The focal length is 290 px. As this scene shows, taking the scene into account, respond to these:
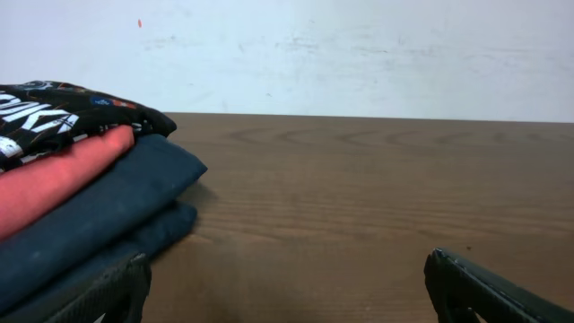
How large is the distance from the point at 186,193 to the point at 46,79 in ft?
1.325

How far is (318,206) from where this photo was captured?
1.228 feet

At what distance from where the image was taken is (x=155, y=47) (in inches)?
20.52

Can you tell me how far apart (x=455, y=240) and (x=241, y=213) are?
254 millimetres

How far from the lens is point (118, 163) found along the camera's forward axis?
26.2 cm

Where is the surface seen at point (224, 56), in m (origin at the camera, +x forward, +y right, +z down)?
(0.540, -0.120, -0.196)

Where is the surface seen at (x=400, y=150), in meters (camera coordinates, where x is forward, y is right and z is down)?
(0.518, 0.198, -0.021)

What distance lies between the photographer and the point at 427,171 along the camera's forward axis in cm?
46.2

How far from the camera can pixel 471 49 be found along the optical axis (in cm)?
57.5

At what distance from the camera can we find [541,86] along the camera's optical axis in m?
0.634

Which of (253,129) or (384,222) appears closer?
(384,222)

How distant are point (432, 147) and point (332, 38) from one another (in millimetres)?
275

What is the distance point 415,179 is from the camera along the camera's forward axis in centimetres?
44.0

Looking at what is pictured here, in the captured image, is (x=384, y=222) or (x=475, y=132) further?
(x=475, y=132)

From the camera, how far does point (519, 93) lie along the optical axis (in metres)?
0.637

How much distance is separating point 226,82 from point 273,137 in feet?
0.493

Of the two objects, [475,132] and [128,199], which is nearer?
[128,199]
